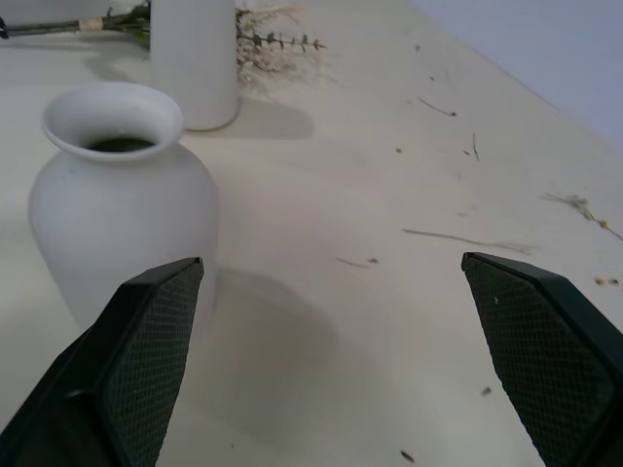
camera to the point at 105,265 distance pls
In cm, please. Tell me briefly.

Roughly 15.2 centimeters from the viewpoint.

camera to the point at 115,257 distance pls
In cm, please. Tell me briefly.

Around 15.0 centimeters.

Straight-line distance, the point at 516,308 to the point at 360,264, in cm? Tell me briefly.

Somewhere around 19.7 centimeters.

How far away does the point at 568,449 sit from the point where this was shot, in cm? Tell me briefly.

It's 6.4 centimeters away.

